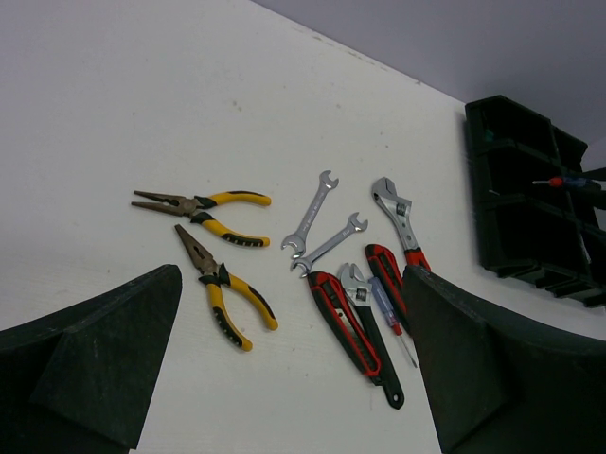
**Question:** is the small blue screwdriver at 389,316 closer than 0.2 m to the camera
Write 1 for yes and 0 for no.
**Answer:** 0

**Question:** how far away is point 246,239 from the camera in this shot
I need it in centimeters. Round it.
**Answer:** Looks like 44 cm.

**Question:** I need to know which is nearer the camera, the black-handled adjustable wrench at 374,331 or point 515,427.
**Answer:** The nearer one is point 515,427.

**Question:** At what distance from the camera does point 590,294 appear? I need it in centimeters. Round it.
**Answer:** The camera is 67 cm from point 590,294.

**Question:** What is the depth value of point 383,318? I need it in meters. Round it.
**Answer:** The camera is 0.50 m from point 383,318.

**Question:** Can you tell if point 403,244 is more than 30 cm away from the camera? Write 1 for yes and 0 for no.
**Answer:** 1

